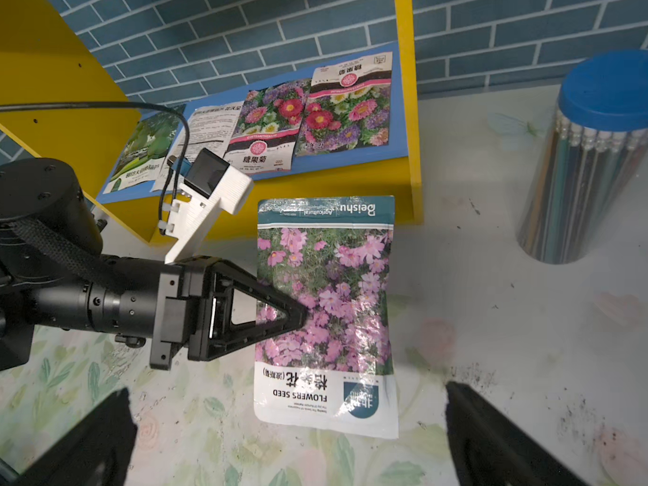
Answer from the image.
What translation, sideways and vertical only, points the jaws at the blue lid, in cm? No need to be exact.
24 centimeters right / 6 centimeters up
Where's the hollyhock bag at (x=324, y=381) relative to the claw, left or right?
right
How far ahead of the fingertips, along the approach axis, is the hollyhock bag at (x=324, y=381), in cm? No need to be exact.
10 centimeters
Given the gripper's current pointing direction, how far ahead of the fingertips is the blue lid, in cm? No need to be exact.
18 centimeters
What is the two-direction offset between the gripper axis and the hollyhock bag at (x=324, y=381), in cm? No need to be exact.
3 centimeters right / 12 centimeters down
